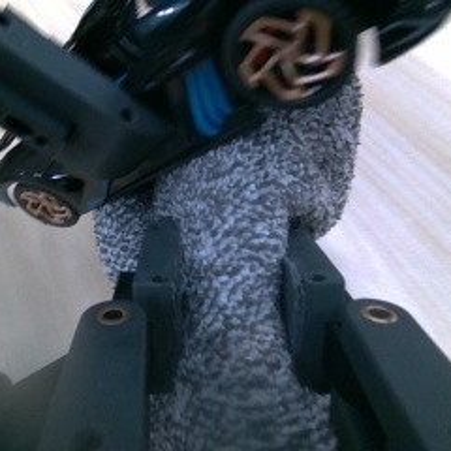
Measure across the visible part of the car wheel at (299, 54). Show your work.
Actual span ≈ 2.1 cm
Edge pixels: (222, 54), (354, 54)
Span in the image = 354 - 222 = 132 px
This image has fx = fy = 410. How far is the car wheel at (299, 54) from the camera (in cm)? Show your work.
Depth = focal length · actual span / span in the image = 410 · 2.1 / 132 = 6.5 cm
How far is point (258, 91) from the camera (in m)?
0.07
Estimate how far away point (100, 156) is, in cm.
8.5
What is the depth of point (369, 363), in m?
0.06
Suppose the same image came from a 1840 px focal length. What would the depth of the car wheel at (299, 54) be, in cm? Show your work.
Depth = focal length · actual span / span in the image = 1840 · 2.1 / 132 = 29.3 cm
